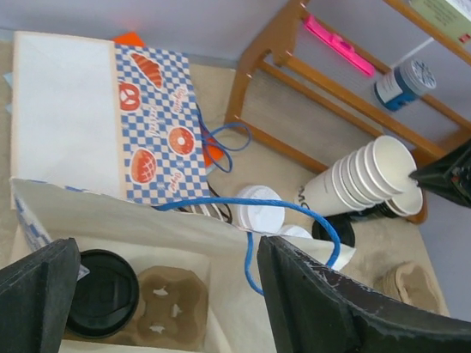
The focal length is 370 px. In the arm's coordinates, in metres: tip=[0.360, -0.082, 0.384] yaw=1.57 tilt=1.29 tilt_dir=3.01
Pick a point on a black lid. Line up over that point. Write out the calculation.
Black lid: pixel (106, 290)
Going straight down, the gripper lands at: (57, 314)
Error right in the image ≈ 0.033 m
Error up in the image ≈ 0.016 m
Image right, in the arm's axes = (cos(yaw), sin(yaw)) = (cos(1.57), sin(1.57)) = (0.001, 1.000)
Image up, in the arm's axes = (-sin(yaw), cos(yaw)) = (-1.000, 0.001)
Move = error right × image right + error up × image up = 0.033 × (0.001, 1.000) + 0.016 × (-1.000, 0.001) = (-0.016, 0.033) m
Goal = tip + move = (0.360, -0.082) + (-0.016, 0.033) = (0.344, -0.049) m
Length of the move = √((-0.016)² + 0.033²) = 0.037 m
Already lined up (within 0.02 m)? 0.037 ≥ 0.02, so no
